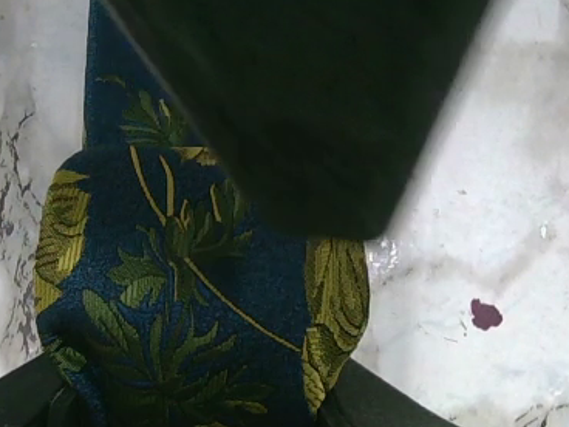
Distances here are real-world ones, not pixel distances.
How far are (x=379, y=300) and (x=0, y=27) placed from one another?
12.5cm

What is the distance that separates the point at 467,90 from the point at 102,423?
0.13 meters

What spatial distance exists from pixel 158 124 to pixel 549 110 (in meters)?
0.11

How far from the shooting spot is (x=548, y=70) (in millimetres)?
181

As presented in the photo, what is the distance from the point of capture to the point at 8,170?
15.4 cm

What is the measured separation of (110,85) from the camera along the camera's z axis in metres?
0.15

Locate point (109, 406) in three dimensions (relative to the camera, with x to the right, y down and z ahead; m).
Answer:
(-0.027, 0.029, 0.088)

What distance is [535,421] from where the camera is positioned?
0.17 metres

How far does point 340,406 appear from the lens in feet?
0.28

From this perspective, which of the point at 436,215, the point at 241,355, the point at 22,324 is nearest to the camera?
the point at 241,355

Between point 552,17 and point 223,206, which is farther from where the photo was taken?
point 552,17

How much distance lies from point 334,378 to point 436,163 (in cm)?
9.4

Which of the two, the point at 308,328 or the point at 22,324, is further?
the point at 22,324

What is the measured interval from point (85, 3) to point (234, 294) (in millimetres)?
112

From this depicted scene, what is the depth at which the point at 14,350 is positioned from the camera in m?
0.15

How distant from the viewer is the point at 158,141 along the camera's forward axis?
15.2 cm

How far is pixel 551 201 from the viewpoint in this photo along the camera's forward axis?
0.578 ft

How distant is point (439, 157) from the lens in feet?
0.57

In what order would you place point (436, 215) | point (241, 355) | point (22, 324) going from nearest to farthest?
1. point (241, 355)
2. point (22, 324)
3. point (436, 215)

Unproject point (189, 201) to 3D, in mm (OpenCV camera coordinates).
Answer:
(-15, -2, 93)

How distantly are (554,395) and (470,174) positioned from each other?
6.5 cm

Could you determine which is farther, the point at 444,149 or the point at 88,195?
the point at 444,149

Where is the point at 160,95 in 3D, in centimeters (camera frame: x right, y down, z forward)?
(-3.2, -3.0, 15.5)
